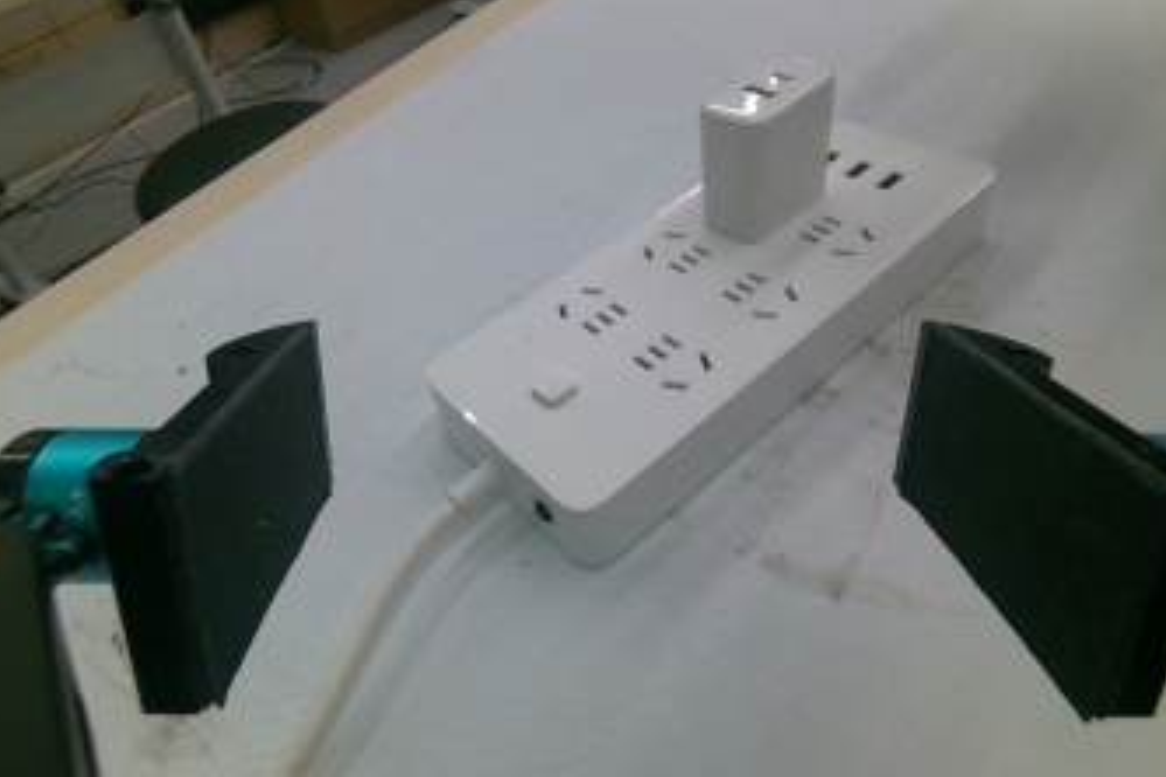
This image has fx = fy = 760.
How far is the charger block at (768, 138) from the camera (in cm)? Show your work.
Physical size ≈ 5.8 cm
Edge pixels: (768, 68), (768, 236)
Apparent size = 236 − 68 = 168 px
Distance = focal length × physical size ÷ apparent size = 760 × 5.8 ÷ 168 = 26.2 cm
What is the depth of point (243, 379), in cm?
8.5
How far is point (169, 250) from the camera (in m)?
0.43
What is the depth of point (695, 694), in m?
0.19
